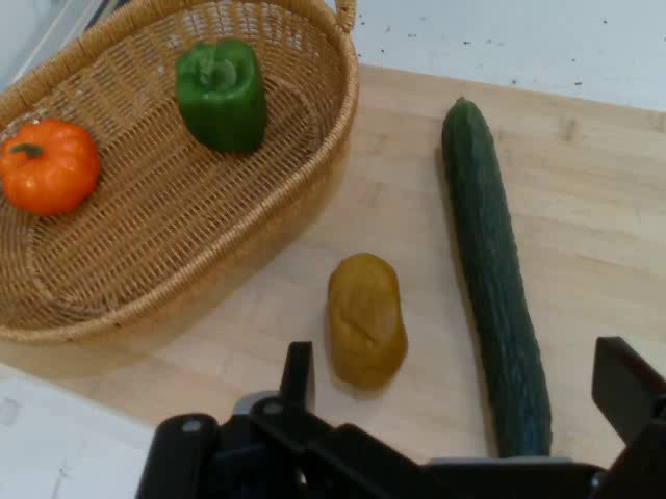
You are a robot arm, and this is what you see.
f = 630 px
Of the two, the spot at pixel (x=255, y=87) and the spot at pixel (x=161, y=143), which is closest to the camera? Reply in plain English. -> Looks like the spot at pixel (x=255, y=87).
If you measured straight from the spot at pixel (x=109, y=291) to the spot at pixel (x=27, y=199) with a ruler, what would you get? Use centimetres. Reply in plain English. -> 10.1 cm
i need the depth for the spot at pixel (x=263, y=136)
Use centimetres. Reply in plain English. -> The spot at pixel (x=263, y=136) sits about 54.3 cm away.
What's the camera depth reading for the spot at pixel (x=27, y=199)? Use centimetres. Reply in plain English. -> Roughly 50.9 cm.
Who's farther from the camera here, the spot at pixel (x=337, y=353) or the spot at pixel (x=109, y=291)? Reply in plain English. -> The spot at pixel (x=109, y=291) is the farther one.
In this photo, does the spot at pixel (x=316, y=107) lie less than 25 cm from the point the shot was taken from? -> no
What is the distance between the spot at pixel (x=337, y=353) and the spot at pixel (x=316, y=107), measured point to point? Use centimetres. Reply in plain English. -> Around 24.5 cm, point to point.
